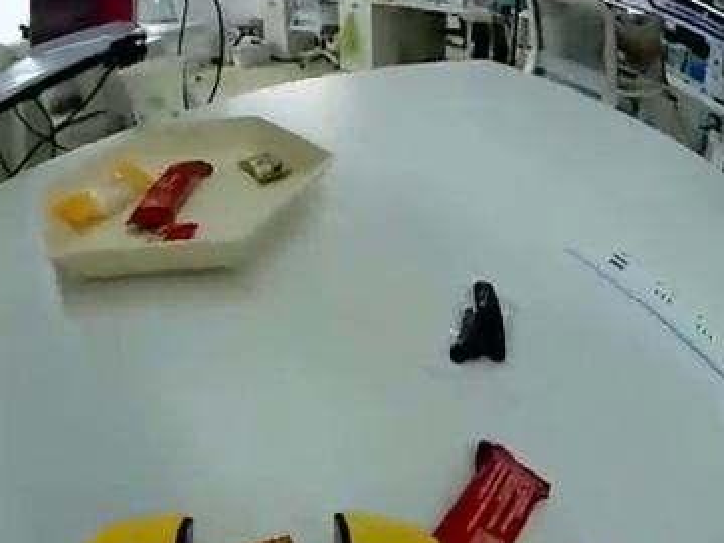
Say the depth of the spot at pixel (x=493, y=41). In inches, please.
Roughly 141.2 in.
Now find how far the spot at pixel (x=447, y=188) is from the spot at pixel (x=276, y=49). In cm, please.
Roughly 451.7 cm.
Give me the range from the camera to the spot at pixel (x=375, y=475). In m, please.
Roughly 0.148 m.
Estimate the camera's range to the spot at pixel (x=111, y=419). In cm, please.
Roughly 15.3 cm.
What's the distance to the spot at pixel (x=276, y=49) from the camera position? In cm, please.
Roughly 408.6 cm.
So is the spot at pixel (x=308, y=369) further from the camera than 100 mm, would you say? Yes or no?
Yes.
